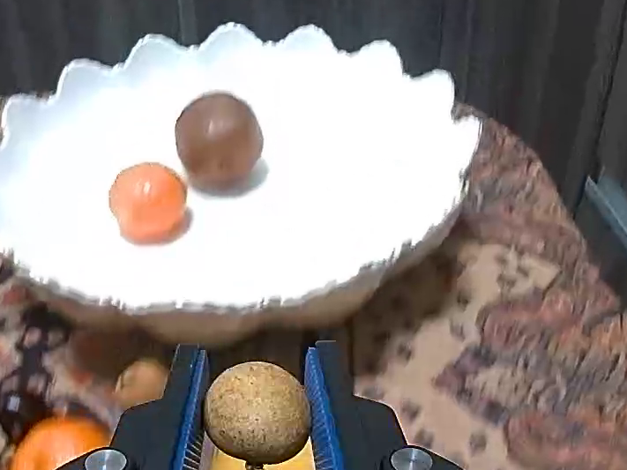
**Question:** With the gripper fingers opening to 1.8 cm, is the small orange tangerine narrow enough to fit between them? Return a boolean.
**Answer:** False

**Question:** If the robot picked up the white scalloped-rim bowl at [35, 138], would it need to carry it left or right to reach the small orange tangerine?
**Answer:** Right

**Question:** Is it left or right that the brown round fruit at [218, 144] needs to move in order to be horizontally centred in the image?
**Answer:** Right

